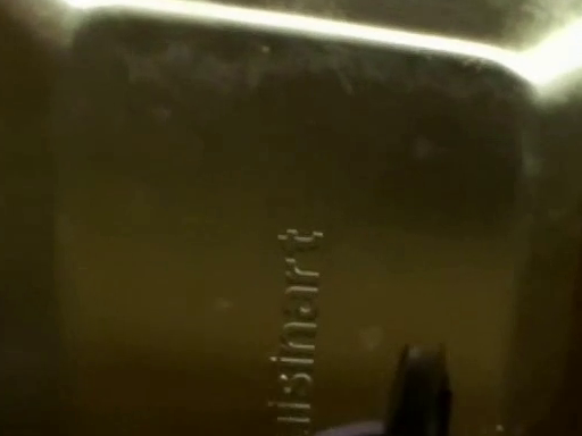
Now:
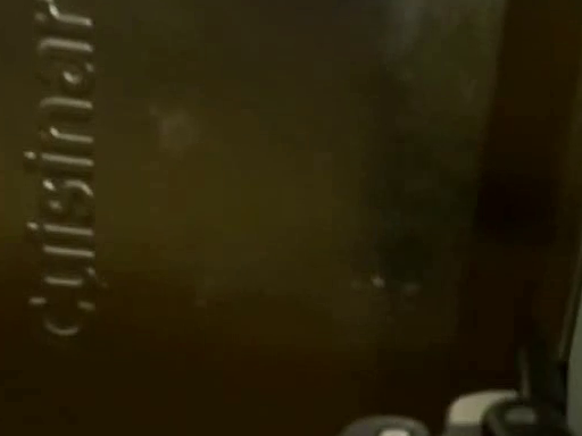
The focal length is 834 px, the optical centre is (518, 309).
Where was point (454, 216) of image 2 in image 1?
[550, 379]
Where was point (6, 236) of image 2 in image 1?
[251, 411]
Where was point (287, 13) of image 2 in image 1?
[445, 260]
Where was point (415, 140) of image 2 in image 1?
[525, 333]
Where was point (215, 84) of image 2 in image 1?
[397, 307]
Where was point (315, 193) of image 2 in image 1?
[459, 371]
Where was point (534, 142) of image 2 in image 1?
out of view
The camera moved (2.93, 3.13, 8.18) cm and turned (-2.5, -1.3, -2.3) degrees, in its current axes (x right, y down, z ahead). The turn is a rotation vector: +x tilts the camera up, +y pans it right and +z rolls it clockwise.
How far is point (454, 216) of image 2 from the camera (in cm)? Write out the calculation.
In image 1: (550, 379)
Lens distortion: small
With the camera's turn undone = (550, 379) rotated by (2.5, 1.3, 2.3) degrees = (567, 344)
Parallax in y = 344 - 216 = 128 px
Pixels from centre = 344 - 309 = 35 px
Depth = (focal length · move down - pixels from centre · move ahead) / parallax = (834 · 3.13 - 35 · 8.18) / 128 = (2610.42 - 286.3) / 128 = 2324.12 / 128 = 18.2 cm
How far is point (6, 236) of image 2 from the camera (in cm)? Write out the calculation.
In image 1: (251, 411)
Lens distortion: small
With the camera's turn undone = (251, 411) rotated by (2.5, 1.3, 2.3) degrees = (270, 363)
Parallax in x = 270 - 6 = 264 px
Pixels from centre = 270 - 518 = -248 px
Depth = (focal length · move right - pixels from centre · move ahead) / parallax = (834 · 2.93 - (-248) · 8.18) / 264 = (2443.62 - (-2028.64)) / 264 = 4472.26 / 264 = 16.9 cm
